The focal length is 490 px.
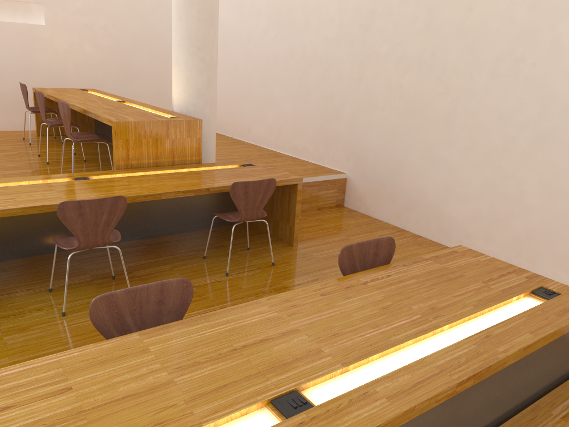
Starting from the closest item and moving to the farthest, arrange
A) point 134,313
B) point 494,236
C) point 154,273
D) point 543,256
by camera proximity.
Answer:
point 134,313 < point 154,273 < point 543,256 < point 494,236

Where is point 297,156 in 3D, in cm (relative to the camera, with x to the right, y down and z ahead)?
(16, -71, 612)

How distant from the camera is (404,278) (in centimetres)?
224

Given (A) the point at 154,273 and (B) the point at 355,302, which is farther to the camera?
(A) the point at 154,273

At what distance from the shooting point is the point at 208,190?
357 cm

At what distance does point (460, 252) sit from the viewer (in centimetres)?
261

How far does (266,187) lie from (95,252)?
4.76 feet

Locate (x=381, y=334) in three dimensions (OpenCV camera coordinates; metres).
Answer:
(0.35, 0.43, 1.76)

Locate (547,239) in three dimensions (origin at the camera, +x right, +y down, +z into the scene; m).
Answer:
(2.00, 0.20, 3.75)

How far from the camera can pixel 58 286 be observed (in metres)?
3.24

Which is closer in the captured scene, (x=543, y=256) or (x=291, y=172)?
(x=543, y=256)

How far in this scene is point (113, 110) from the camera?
14.5ft

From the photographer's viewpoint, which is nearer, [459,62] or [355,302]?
[355,302]

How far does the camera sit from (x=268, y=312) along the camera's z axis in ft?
6.11

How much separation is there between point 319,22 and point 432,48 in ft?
5.29

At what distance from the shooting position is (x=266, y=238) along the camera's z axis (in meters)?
4.37

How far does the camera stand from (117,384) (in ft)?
4.61

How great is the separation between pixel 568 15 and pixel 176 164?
315 cm

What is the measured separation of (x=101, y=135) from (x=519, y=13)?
5069 mm

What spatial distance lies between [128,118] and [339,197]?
2.45 meters

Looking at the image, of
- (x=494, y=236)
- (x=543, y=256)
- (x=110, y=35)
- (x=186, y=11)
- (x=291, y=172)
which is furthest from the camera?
(x=110, y=35)

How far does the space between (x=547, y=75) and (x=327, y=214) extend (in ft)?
7.84

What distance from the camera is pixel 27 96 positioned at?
5681mm
